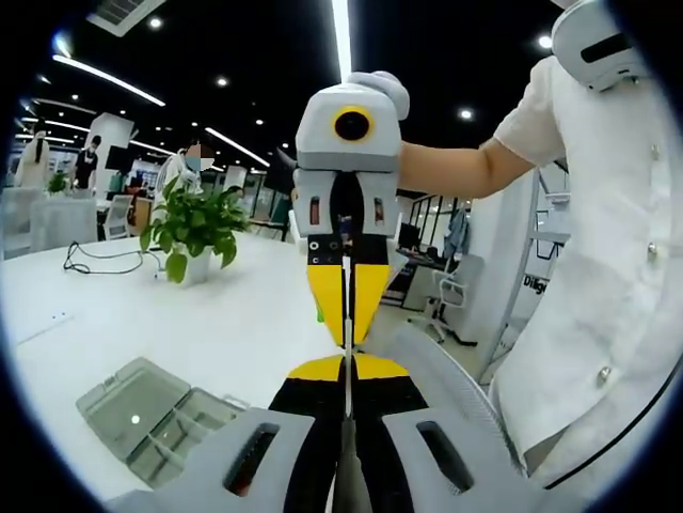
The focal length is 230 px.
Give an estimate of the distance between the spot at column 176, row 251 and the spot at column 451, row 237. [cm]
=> The real-world distance between the spot at column 176, row 251 and the spot at column 451, row 237 is approximately 288.3 cm.
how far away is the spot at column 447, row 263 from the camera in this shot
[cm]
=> In camera coordinates, the spot at column 447, row 263 has a depth of 276.8 cm.
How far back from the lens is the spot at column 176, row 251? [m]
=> From the viewpoint of this photo, the spot at column 176, row 251 is 0.494 m away.
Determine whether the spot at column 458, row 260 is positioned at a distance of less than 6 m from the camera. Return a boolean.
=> True
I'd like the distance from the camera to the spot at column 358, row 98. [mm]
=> The z-distance from the camera to the spot at column 358, row 98 is 116 mm.
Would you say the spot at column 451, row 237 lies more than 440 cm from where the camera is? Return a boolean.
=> False
